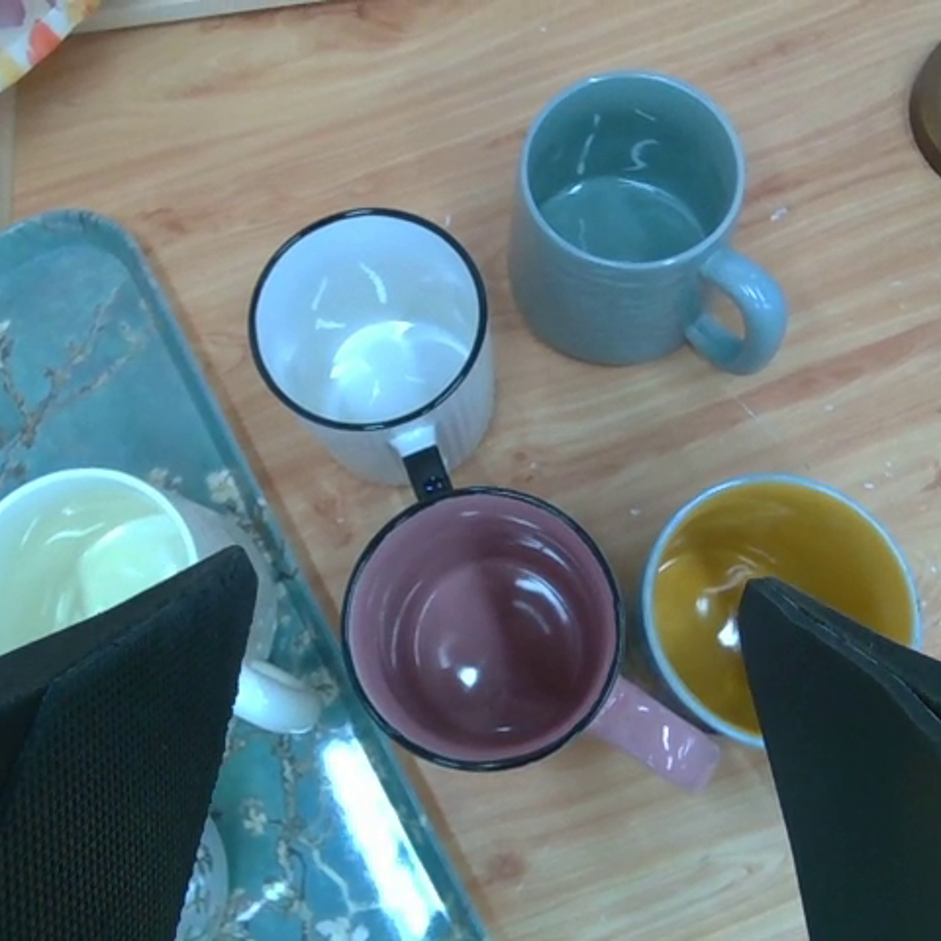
<question>If this photo were flipped upside down, would the grey-blue mug at pixel <626, 206> appear below the cream mug at pixel <73, 569>?</question>
<answer>Yes</answer>
<question>Seen from the camera, does reaching the pink ceramic mug at pixel <485, 624> from its right put the hand between the cream mug at pixel <73, 569> and the pink ceramic mug at pixel <485, 624>?</question>
<answer>No</answer>
<question>Coming at the pink ceramic mug at pixel <485, 624> from the same side as the cream mug at pixel <73, 569>: is that the right or left in the camera image?</question>
<answer>Left</answer>
